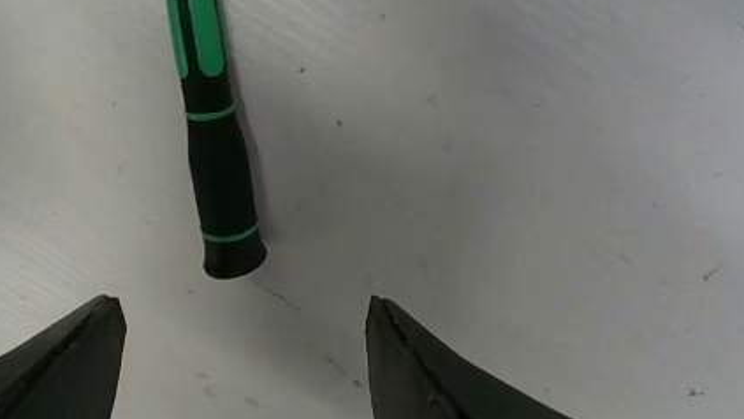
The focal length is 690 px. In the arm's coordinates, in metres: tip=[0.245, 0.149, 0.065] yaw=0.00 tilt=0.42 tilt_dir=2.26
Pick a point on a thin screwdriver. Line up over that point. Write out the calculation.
Thin screwdriver: at (231, 242)
Spot straight below the gripper: (305, 192)
Error right in the image: about -0.017 m
Error up in the image: about -0.011 m
Image right, in the arm's axes = (cos(yaw), sin(yaw)) = (cos(0.00), sin(0.00)) = (1.000, 0.000)
Image up, in the arm's axes = (-sin(yaw), cos(yaw)) = (0.000, 1.000)
Move = error right * image right + error up * image up = -0.017 * (1.000, 0.000) + (-0.011) * (0.000, 1.000) = (-0.017, -0.011) m
Target = tip + move = (0.245, 0.149) + (-0.017, -0.011) = (0.228, 0.138) m
Length of the move = sqrt((-0.017)^2 + (-0.011)^2) = 0.02025 m
Lined up to begin with (within 0.02 m)? 0.02025 >= 0.02, so no
